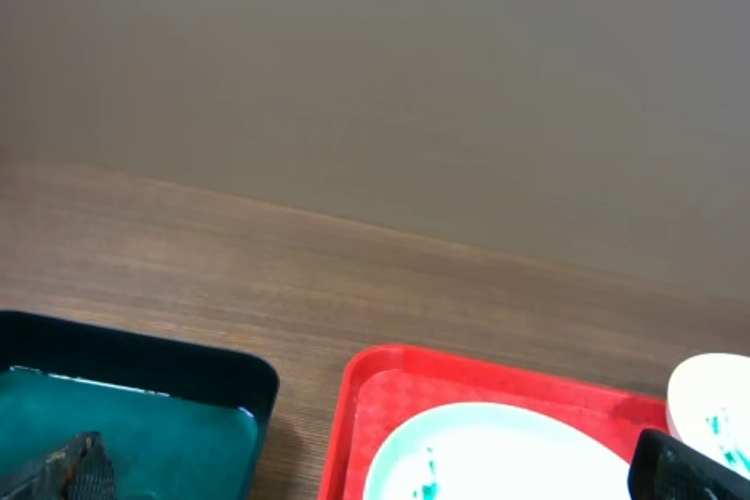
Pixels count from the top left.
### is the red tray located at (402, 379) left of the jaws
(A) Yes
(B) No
B

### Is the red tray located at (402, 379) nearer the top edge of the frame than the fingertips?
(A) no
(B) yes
B

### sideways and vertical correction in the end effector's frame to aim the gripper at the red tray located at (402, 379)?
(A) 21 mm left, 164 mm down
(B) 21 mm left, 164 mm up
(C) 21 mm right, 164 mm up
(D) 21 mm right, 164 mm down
D

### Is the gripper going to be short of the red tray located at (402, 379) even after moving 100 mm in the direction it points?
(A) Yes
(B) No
A

